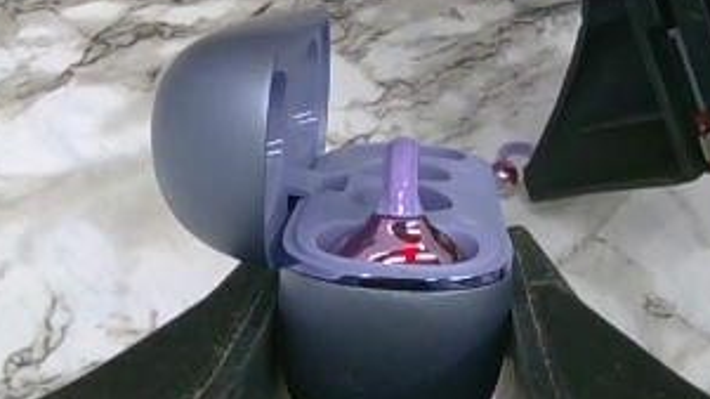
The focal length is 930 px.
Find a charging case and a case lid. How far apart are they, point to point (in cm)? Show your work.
Charging case: at (395, 350), depth ~ 9.4 cm
Case lid: at (241, 97), depth ~ 11.2 cm
Offset across the image ~ 3.3 cm
Depth offset = 11.2 - 9.4 = 1.8 cm
Total distance = sqrt(offset across the image**2 + depth offset**2) = sqrt(3.3**2 + 1.8**2) = 3.8 cm
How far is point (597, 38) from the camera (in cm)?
31.8
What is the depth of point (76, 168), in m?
0.33
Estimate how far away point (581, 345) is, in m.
0.10
